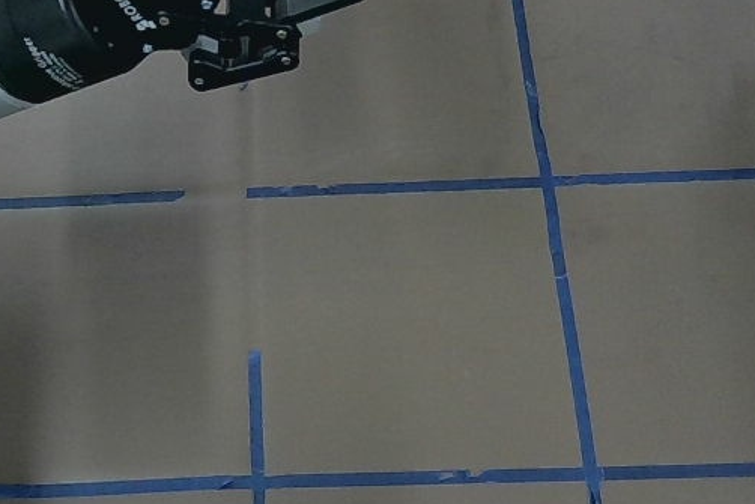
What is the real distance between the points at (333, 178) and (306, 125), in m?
0.05
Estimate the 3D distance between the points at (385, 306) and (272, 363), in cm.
10.1
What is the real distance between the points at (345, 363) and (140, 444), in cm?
17.0
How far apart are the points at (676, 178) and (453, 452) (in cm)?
29.9
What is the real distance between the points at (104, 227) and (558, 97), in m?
0.40
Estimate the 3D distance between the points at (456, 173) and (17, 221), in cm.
37.1
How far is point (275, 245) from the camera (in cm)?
86.5
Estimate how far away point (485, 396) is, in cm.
80.5
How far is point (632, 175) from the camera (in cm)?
87.0
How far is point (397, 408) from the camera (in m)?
0.80
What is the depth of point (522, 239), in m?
0.86
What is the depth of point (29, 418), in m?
0.81
